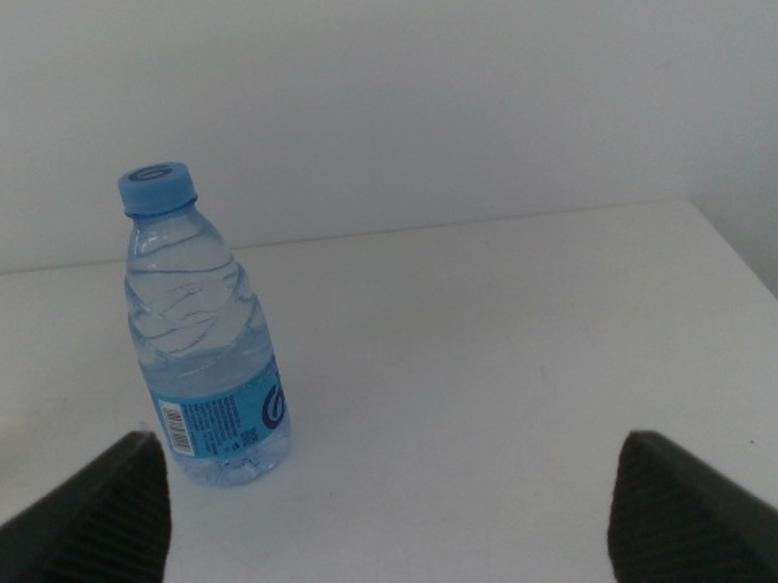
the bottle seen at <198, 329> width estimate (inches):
2.5
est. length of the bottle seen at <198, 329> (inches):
6.6
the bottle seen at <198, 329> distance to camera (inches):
13.4
